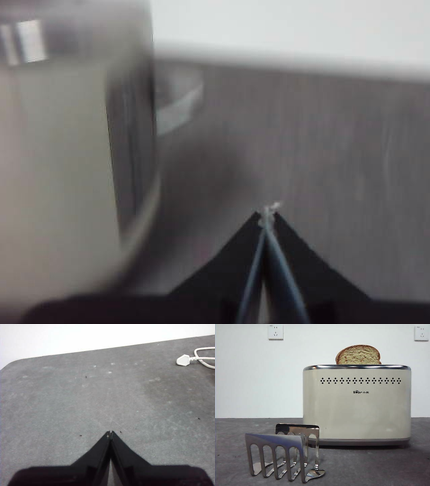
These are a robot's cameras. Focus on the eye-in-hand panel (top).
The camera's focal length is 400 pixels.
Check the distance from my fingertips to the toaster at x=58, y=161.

11.6 centimetres

